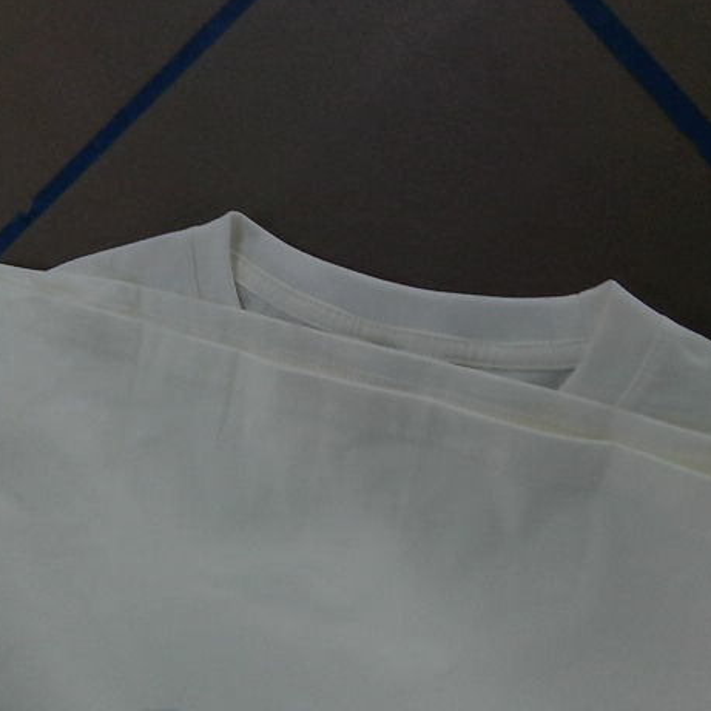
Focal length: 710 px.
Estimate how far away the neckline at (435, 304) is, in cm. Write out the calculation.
True size ≈ 20.1 cm
Endpoints: (194, 253), (651, 350)
Apparent size = √((651 − 194)² + (350 − 253)²) = 467 px
Distance from the camera = focal length × true size ÷ apparent size = 710 × 20.1 ÷ 467 = 30.6 cm
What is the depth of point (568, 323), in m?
0.284
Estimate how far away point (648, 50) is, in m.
0.276
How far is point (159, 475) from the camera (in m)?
0.339
